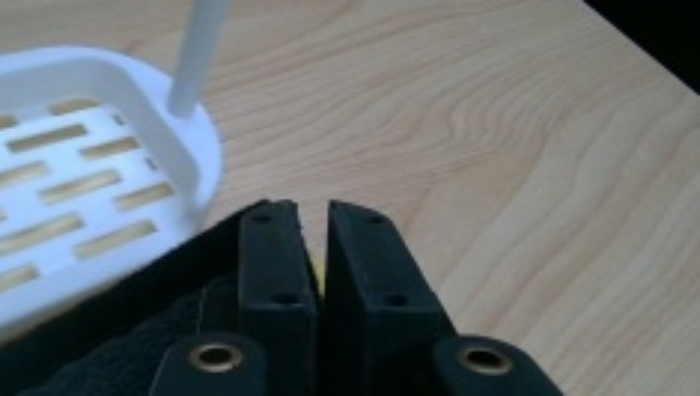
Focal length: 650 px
distance camera to the point at (40, 334) (inches)	4.7
measured distance the point at (84, 245) to the point at (632, 370) (inches)	6.8
camera depth of the point at (84, 245) (inches)	5.7
distant one of the point at (370, 361), the point at (632, 370)	point at (632, 370)
